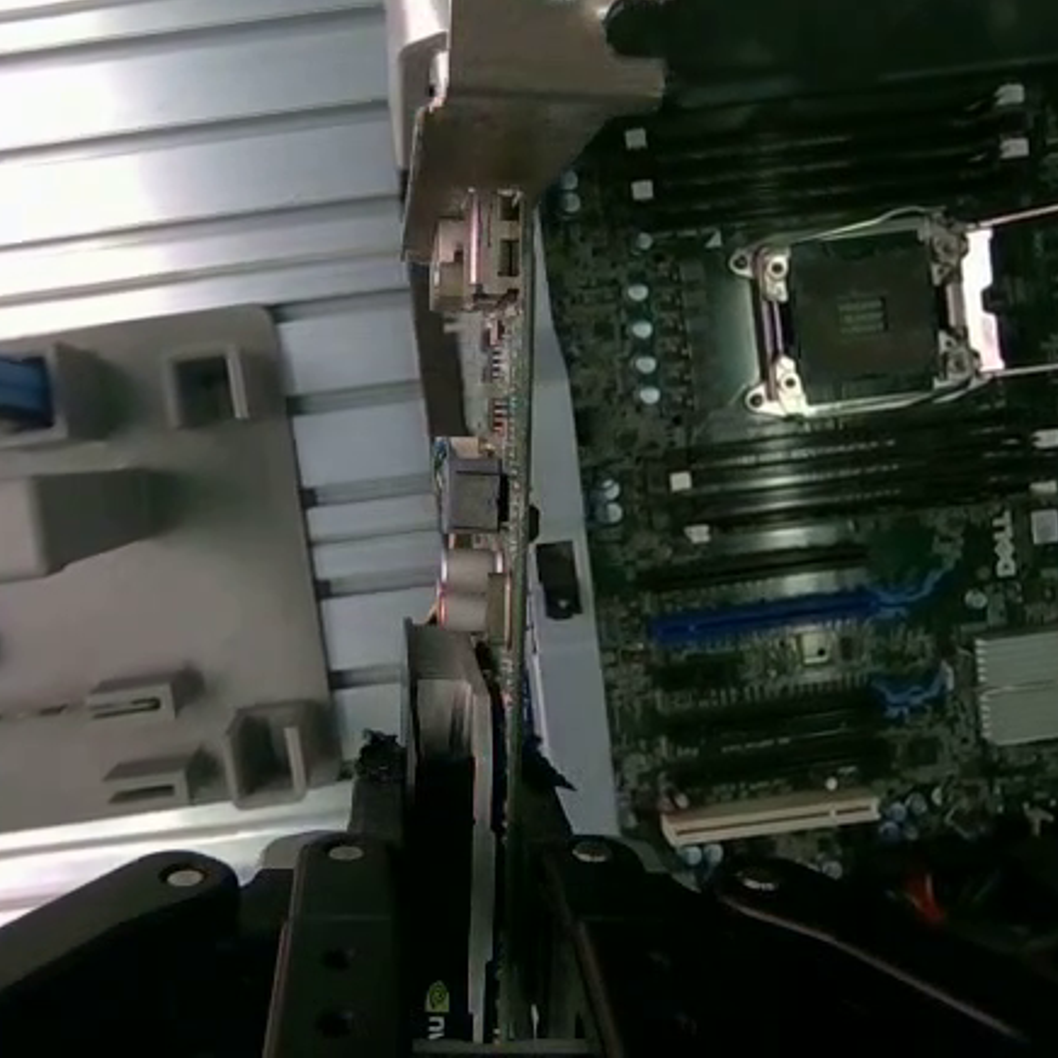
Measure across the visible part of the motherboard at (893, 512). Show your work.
True span ≈ 30.3 cm
Edges: (859, 99), (921, 839)
Apparent span = √((921 − 859)² + (839 − 99)²) = 743 px
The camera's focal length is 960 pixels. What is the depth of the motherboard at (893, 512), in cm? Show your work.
Distance from the camera = focal length × true span ÷ apparent span = 960 × 30.3 ÷ 743 = 39.1 cm
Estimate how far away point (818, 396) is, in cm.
38.6
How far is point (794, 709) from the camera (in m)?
0.393
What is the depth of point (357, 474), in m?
0.409
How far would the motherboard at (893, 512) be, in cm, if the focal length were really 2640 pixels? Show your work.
Distance from the camera = focal length × true span ÷ apparent span = 2640 × 30.3 ÷ 743 = 107.7 cm
